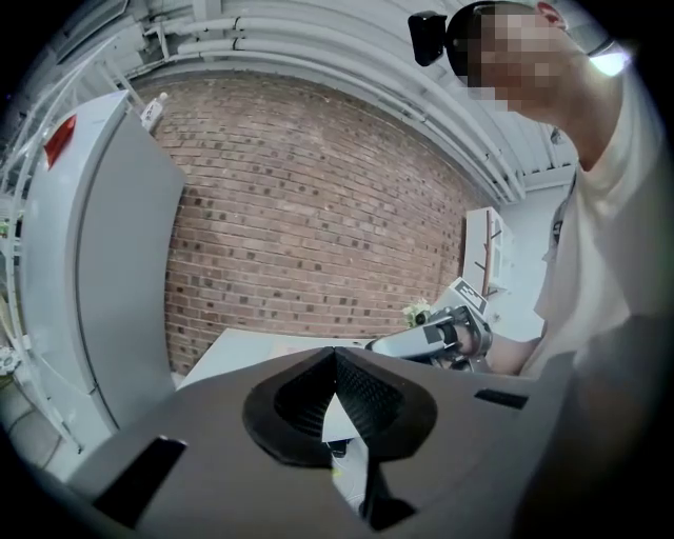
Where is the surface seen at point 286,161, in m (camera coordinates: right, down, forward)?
(-0.279, -0.624, 0.791)

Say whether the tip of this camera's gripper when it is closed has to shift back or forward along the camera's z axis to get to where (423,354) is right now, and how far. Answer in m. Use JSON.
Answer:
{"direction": "forward", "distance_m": 0.028}

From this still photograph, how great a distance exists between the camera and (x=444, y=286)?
49.14 inches

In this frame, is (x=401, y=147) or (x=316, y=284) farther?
(x=401, y=147)

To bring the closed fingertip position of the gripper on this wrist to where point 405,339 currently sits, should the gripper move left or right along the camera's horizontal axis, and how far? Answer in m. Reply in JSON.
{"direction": "right", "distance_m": 0.065}

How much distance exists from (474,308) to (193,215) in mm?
1098

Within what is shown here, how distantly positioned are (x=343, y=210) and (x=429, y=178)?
925 millimetres

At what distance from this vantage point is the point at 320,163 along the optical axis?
0.855 meters

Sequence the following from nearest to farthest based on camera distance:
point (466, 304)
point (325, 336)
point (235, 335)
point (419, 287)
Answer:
point (466, 304)
point (235, 335)
point (325, 336)
point (419, 287)

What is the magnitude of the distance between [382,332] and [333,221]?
81.2 cm

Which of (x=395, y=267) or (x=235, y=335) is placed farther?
(x=395, y=267)

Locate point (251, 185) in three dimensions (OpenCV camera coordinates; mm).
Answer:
(-455, -453, 740)

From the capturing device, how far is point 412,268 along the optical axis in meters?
1.106

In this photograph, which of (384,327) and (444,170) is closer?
(384,327)

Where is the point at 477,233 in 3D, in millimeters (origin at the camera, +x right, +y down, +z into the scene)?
(1311, -335, 1156)

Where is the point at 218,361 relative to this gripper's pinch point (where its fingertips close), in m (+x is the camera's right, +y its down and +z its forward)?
(-0.440, 0.288, 0.349)

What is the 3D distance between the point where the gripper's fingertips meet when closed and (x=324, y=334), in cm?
87.1

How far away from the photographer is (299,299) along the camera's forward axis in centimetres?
85.5

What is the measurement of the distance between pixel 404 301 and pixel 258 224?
3.542 feet

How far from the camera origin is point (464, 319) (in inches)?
5.84

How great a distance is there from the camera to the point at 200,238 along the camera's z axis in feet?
2.204

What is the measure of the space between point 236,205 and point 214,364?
0.742 meters

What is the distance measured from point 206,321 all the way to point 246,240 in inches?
19.50

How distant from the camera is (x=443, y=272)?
4.057 ft

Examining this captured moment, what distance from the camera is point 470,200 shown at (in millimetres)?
1406

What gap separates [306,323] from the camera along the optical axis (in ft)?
2.867

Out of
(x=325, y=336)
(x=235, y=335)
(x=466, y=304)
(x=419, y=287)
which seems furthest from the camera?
(x=419, y=287)
